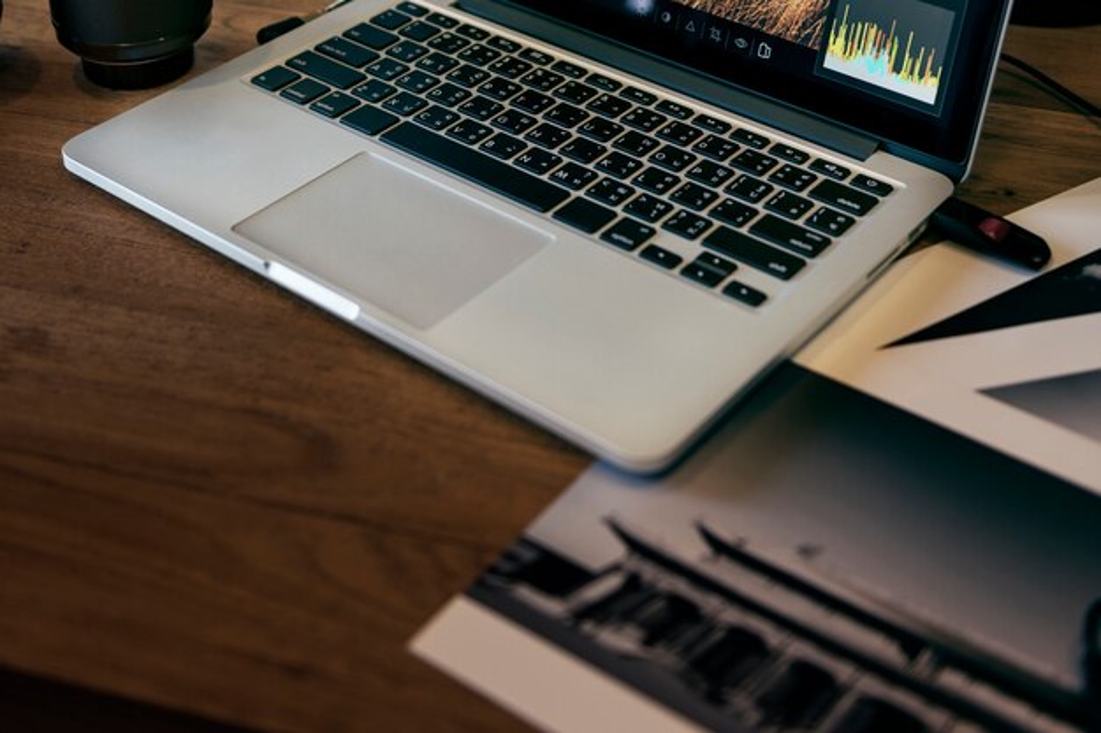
Input: what length is the trackpad @ (393, 238)
[a] 121 millimetres
[b] 220 millimetres
Output: a
Input: Judging by the image, how wide do you think the black object @ (991, 234) is? Report lengths in mm.
Output: 16 millimetres
Input: how far apart the black object @ (991, 234) and the trackpad @ (393, 238)
[a] 168 millimetres
[b] 254 millimetres
Output: b
Input: Report the depth value at the trackpad @ (393, 238).
[a] 1437 millimetres
[b] 772 millimetres
[c] 415 millimetres
Output: b
